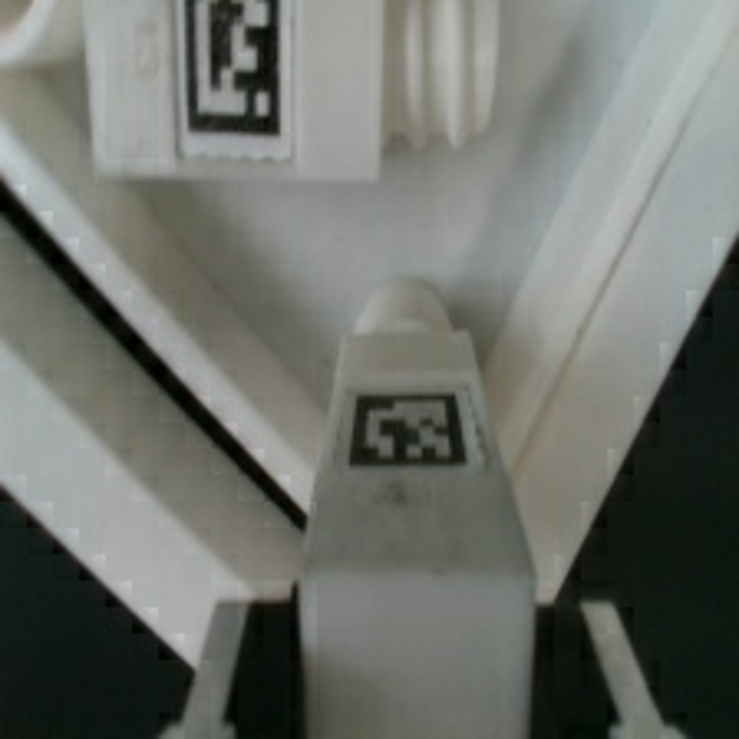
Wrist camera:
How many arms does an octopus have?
Eight arms
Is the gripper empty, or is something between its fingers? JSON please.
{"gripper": "something between its fingers"}
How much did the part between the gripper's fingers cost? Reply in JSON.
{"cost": null, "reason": "can't tell from the photo"}
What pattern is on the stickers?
Black and white square code
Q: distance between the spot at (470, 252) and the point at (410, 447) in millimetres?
77
